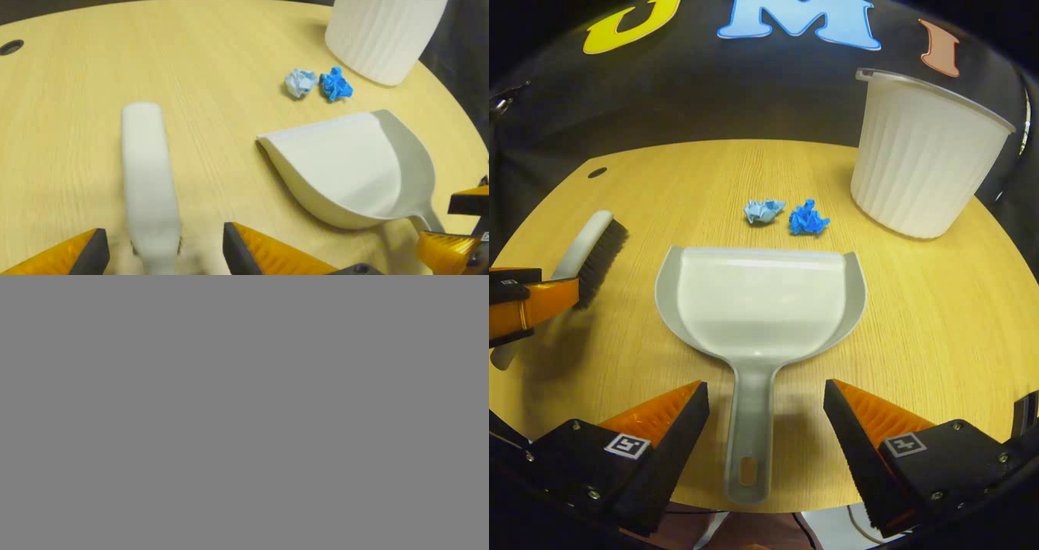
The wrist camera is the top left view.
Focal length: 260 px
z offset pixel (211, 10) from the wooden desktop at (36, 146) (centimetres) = 27.7
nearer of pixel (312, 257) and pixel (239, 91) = pixel (312, 257)
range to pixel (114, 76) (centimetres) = 29.1
